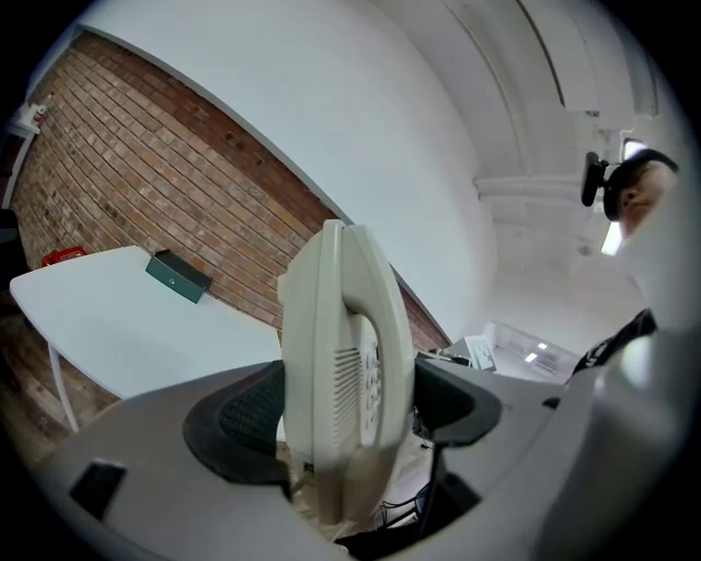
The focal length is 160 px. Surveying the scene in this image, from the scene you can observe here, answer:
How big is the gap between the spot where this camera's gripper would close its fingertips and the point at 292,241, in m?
0.778

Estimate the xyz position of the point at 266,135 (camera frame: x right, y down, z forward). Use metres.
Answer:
(-0.323, -0.569, 0.478)

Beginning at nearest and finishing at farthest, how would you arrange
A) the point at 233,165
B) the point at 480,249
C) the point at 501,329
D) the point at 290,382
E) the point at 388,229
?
the point at 290,382 → the point at 233,165 → the point at 388,229 → the point at 480,249 → the point at 501,329

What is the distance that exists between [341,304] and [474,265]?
221.2cm

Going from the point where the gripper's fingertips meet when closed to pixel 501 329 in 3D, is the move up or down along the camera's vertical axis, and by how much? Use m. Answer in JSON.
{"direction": "down", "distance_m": 0.754}

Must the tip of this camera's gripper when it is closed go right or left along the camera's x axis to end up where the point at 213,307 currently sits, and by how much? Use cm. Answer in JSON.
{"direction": "left", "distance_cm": 59.4}

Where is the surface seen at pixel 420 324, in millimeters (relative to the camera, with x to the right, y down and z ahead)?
(730, 454, 1617)

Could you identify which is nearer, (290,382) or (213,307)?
(290,382)

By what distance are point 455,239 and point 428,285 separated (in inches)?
20.24

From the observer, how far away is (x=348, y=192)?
717 millimetres

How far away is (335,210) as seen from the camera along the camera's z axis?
770mm

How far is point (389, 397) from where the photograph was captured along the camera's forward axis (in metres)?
0.061

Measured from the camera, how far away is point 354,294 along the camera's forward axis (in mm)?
78

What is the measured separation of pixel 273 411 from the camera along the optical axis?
0.063 meters

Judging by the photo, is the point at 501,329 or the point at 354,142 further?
the point at 501,329

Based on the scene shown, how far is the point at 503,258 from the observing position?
219.1 cm

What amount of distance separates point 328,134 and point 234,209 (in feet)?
1.744

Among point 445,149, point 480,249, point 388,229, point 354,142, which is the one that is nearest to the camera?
point 354,142

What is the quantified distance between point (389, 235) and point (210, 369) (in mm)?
974

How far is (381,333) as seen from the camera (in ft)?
0.229

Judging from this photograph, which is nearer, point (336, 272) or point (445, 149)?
point (336, 272)

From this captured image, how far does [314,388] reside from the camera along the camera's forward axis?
6.7 cm

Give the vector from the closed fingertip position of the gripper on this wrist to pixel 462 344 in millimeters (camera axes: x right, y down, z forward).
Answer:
(149, 35, 86)

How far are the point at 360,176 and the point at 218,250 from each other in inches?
29.28

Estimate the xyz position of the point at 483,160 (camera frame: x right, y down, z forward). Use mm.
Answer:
(1454, -1318, 1264)

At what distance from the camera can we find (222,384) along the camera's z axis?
0.047 m

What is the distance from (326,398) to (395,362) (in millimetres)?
36
